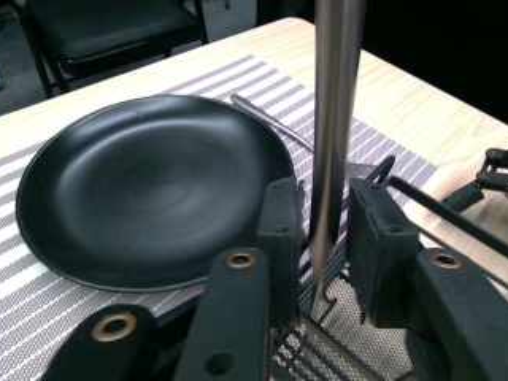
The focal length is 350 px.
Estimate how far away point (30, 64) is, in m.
1.419
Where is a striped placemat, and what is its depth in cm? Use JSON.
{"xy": [23, 305], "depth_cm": 22.6}
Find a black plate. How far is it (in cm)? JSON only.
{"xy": [146, 180], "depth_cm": 29.5}
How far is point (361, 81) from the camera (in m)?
0.449
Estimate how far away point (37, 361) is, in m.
0.207
